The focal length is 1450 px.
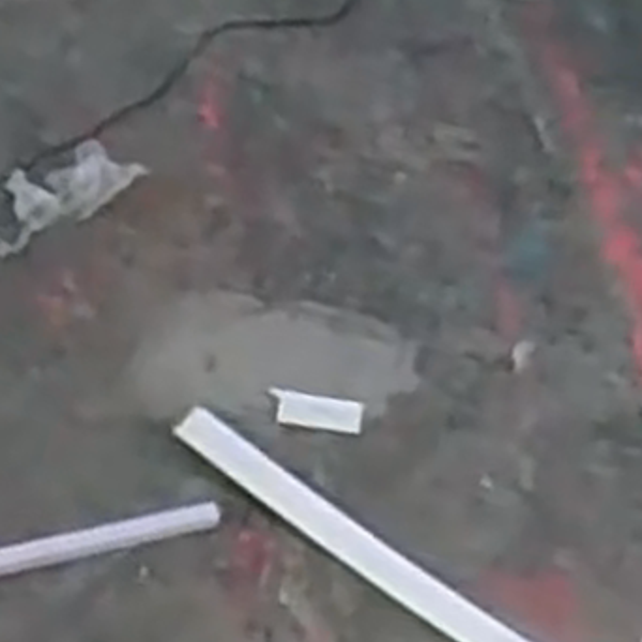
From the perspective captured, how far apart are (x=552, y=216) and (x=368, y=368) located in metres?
0.436

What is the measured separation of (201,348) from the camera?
6.903 ft

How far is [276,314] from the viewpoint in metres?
2.213

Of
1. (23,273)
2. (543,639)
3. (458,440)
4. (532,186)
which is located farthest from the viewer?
(532,186)

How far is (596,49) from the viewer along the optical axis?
2.857m

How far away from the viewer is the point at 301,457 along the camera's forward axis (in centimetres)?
207.7

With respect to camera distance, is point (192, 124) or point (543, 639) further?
point (192, 124)

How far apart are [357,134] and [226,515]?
907mm

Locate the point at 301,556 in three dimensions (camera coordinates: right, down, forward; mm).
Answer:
(-26, 313, 1912)

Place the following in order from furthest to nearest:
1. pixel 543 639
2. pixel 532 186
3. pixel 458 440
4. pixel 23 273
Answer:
1. pixel 532 186
2. pixel 23 273
3. pixel 458 440
4. pixel 543 639

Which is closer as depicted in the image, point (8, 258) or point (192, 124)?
point (8, 258)

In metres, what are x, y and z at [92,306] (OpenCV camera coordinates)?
(-0.358, -0.022, 2.283)

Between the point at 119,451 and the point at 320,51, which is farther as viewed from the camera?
the point at 320,51

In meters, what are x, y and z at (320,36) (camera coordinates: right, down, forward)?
(-0.002, -0.536, 2.799)

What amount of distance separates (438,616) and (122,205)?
97.9cm

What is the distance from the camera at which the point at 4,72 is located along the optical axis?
2.671 meters

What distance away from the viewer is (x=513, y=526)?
198.5 cm

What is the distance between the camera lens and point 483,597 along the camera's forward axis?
1903mm

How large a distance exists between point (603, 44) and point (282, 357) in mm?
1077

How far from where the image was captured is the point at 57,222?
7.839 feet

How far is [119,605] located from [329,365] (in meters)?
0.560

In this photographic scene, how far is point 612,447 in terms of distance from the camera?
210.6 centimetres

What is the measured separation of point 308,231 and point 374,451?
0.422 m
